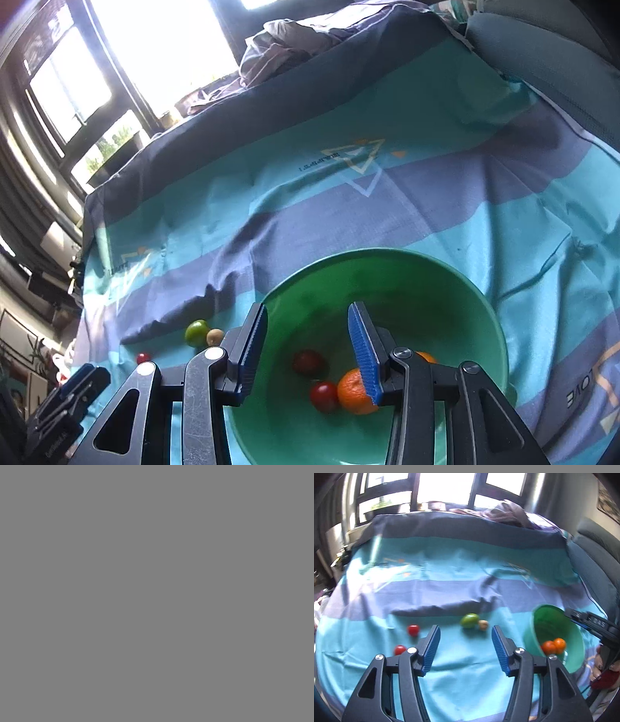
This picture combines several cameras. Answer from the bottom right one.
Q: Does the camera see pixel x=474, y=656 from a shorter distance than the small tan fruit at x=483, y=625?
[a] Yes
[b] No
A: a
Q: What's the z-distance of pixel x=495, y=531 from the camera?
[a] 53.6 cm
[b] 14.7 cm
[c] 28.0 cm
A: a
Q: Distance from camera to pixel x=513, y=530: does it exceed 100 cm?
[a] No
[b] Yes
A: a
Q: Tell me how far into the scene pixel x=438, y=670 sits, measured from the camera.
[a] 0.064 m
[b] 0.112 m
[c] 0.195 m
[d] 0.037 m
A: c
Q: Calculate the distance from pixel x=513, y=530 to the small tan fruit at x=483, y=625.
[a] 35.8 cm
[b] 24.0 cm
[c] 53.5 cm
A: c
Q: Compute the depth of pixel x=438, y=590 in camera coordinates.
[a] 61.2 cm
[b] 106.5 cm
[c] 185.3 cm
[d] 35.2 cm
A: d
